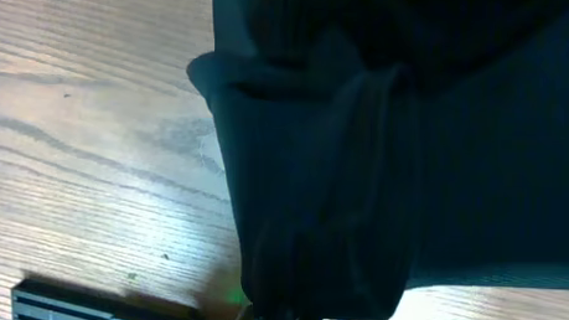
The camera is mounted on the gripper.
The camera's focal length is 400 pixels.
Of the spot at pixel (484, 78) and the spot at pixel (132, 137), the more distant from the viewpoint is the spot at pixel (132, 137).
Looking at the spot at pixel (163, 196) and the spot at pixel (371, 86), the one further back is the spot at pixel (163, 196).
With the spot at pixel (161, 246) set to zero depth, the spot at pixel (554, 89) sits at -0.081m.
